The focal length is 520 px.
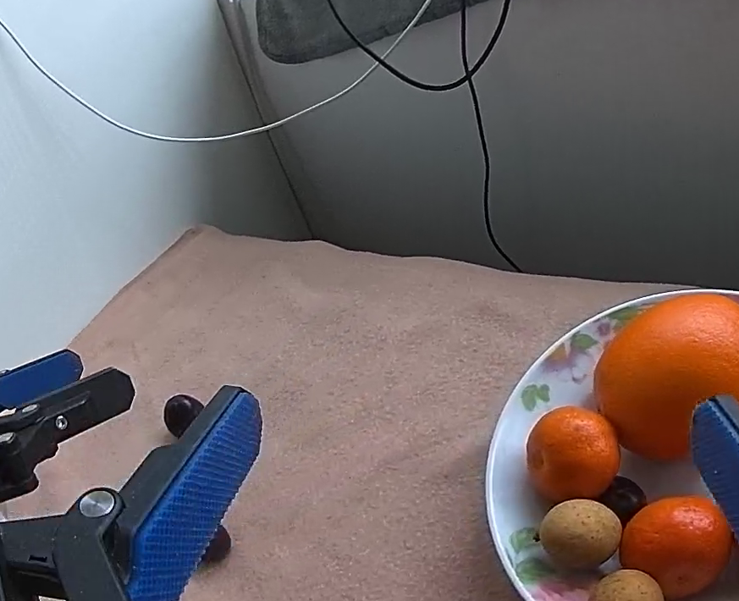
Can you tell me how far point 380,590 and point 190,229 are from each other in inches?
16.09

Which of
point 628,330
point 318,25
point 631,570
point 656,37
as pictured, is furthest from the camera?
point 318,25

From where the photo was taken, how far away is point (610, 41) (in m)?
0.304

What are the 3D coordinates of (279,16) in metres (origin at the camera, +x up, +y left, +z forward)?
(0.266, 0.097, 0.444)

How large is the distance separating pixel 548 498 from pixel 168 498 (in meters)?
0.148

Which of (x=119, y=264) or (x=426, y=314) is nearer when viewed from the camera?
(x=426, y=314)

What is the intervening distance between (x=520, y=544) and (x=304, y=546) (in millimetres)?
109

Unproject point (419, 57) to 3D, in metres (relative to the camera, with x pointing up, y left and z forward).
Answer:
(0.201, -0.036, 0.398)

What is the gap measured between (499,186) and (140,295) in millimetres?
341

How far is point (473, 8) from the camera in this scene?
34.4cm

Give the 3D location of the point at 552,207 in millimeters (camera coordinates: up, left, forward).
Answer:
(80, -157, 425)

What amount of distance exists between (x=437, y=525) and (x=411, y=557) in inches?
0.75

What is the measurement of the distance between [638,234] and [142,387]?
41.5 cm

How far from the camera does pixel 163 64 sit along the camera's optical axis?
446 mm

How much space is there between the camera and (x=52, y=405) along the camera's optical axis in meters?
0.175

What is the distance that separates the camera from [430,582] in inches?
7.85

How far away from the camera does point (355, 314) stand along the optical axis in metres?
0.336

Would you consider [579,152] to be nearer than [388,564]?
No

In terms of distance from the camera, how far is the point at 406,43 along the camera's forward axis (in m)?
0.396

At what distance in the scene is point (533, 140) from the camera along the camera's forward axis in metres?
0.391

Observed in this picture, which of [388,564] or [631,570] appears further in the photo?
[388,564]

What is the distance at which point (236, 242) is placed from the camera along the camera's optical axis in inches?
18.27

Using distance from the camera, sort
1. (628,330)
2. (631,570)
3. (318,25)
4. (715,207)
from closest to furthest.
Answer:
(631,570) → (628,330) → (715,207) → (318,25)
